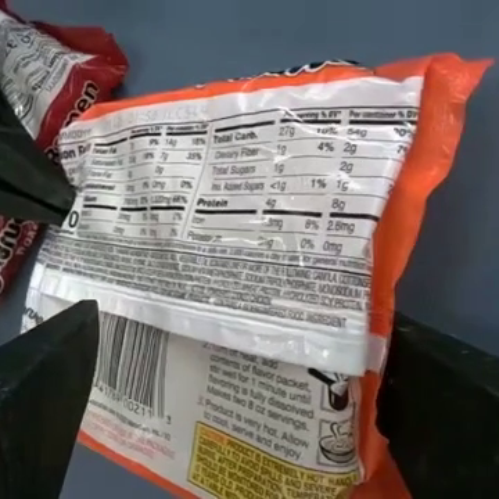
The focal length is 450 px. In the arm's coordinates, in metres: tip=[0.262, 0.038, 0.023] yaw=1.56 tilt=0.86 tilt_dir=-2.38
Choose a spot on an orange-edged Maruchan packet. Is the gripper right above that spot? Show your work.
Orange-edged Maruchan packet: pixel (236, 250)
Spot straight below the gripper: (234, 326)
Gap right in the picture ≈ 0.005 m
Gap up in the picture ≈ 0.017 m
Picture right, in the arm's axes = (cos(yaw), sin(yaw)) = (cos(1.56), sin(1.56)) = (0.011, 1.000)
Picture up, in the arm's axes = (-sin(yaw), cos(yaw)) = (-1.000, 0.011)
Move = gap right * picture right + gap up * picture up = 0.005 * (0.011, 1.000) + 0.017 * (-1.000, 0.011) = (-0.017, 0.005) m
Target = tip + move = (0.262, 0.038) + (-0.017, 0.005) = (0.245, 0.043) m
Length of the move = sqrt((-0.017)^2 + 0.005^2) = 0.018 m
Lined up (within 0.02 m)? 0.018 < 0.02, so yes
